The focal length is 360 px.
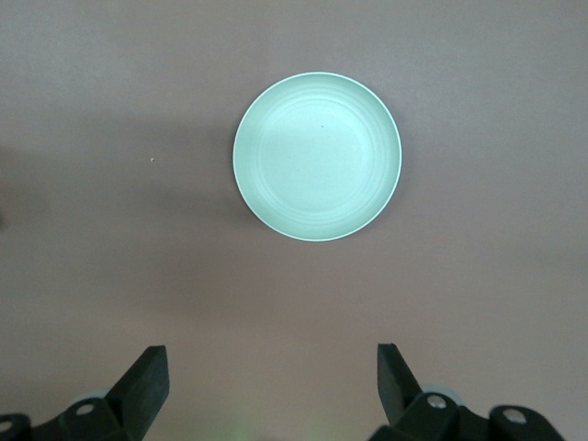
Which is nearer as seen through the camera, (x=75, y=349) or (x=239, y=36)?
(x=239, y=36)

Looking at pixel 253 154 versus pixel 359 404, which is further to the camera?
pixel 359 404

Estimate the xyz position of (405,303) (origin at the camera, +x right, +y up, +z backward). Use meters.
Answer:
(0.170, -0.127, -0.552)

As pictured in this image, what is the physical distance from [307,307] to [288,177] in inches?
8.25

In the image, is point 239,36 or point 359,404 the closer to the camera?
point 239,36

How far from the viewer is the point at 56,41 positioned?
0.48 meters

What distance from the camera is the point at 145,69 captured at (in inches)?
18.90

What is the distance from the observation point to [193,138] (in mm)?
503

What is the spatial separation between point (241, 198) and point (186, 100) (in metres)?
0.15

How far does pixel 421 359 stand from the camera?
57.9 centimetres

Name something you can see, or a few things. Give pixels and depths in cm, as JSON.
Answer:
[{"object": "green plate", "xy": [317, 156], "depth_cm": 49.3}]

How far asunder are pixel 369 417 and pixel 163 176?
0.53 metres

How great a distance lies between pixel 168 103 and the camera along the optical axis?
49.1 centimetres

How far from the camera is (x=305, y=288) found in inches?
21.93

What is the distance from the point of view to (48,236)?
1.847ft

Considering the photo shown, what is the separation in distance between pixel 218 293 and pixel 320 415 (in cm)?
28.9

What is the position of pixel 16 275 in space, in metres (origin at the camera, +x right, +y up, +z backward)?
(-0.468, -0.089, -0.588)

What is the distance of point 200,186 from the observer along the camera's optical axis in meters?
0.52
